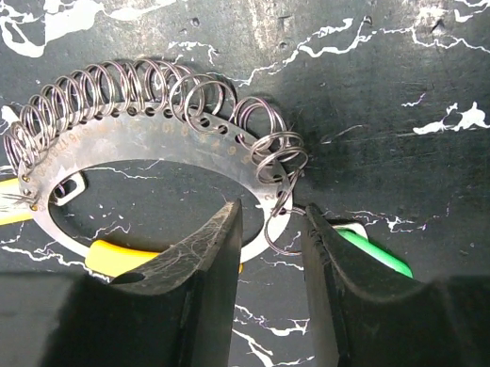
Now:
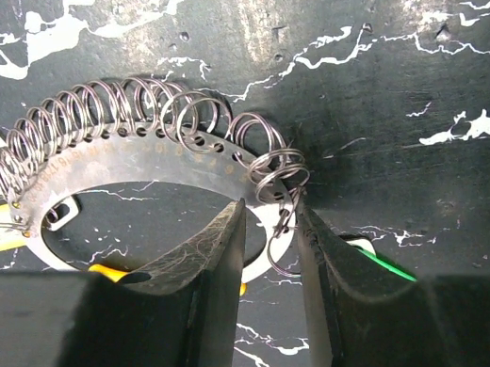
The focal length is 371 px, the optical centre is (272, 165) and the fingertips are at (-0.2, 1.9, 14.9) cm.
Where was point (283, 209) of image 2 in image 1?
[282, 191]
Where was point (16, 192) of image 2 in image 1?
[27, 166]
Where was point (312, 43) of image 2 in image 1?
[315, 33]
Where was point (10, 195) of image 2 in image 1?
[21, 168]
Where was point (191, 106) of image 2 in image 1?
[198, 88]
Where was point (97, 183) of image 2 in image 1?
[105, 160]
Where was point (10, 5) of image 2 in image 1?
out of view
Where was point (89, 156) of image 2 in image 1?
[98, 133]
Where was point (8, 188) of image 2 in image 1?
[19, 162]
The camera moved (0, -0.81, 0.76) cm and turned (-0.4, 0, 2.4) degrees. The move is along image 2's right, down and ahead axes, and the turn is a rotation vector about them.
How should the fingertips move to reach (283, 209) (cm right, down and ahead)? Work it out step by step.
In image 1: (282, 191)
Lens distortion: small
With the camera's turn undone = (282, 191) rotated by (0.4, 0, -2.4) degrees = (283, 188)
Parallax in y = 188 - 209 = -21 px
Pixels from centre = 188 - 165 = 23 px
Depth = (focal length · move down - pixels from centre · move ahead) / parallax = (371 · (-0.81) - 23 · 0.76) / (-21) = (-300.51 - 17.48) / (-21) = -317.99 / (-21) = 15.1 cm
Right of the camera = (x - centre x) · depth / focal length = (283 - 272) · 15.1 / 371 = 0.4 cm
Down from the camera = (y - centre y) · depth / focal length = (209 - 165) · 15.1 / 371 = 1.8 cm
Offset = (right, down, depth) - fingertips = (0.4, 1.8, 15.1) - (-0.2, 1.9, 14.9) = (0.6, -0.1, 0.2) cm
Would the fingertips close on that exact spot? yes
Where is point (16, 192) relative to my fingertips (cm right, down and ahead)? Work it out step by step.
In image 1: (27, 166)
Lens distortion: small
With the camera's turn undone = (27, 166) rotated by (0.4, 0, -2.4) degrees = (27, 174)
Parallax in y = 174 - 192 = -18 px
Pixels from centre = 174 - 165 = 9 px
Depth = (focal length · move down - pixels from centre · move ahead) / parallax = (371 · (-0.81) - 9 · 0.76) / (-18) = (-300.51 - 6.84) / (-18) = -307.35 / (-18) = 17.1 cm
Right of the camera ≈ -12.0 cm
Down from the camera ≈ 1.3 cm
Offset = (right, down, depth) - fingertips = (-12.0, 1.3, 17.1) - (-0.2, 1.9, 14.9) = (-11.8, -0.6, 2.2) cm
Would the fingertips close on that exact spot? no
